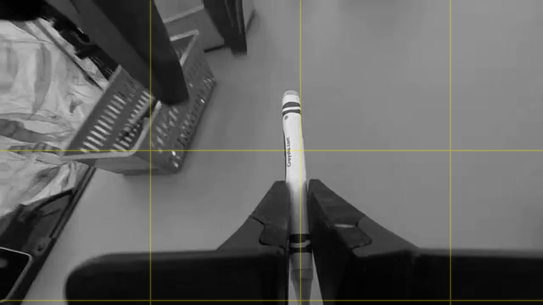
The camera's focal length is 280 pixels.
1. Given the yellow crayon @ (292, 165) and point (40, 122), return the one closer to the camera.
The yellow crayon @ (292, 165).
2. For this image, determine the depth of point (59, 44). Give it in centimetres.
156.1 cm.
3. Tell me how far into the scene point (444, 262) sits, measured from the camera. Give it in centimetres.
3.5 cm.
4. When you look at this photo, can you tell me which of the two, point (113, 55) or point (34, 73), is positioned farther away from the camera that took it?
Point (34, 73).
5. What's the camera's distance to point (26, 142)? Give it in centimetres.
153.9 cm.
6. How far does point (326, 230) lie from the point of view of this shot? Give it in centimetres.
7.7 cm.
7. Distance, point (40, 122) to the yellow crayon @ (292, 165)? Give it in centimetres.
196.2 cm.
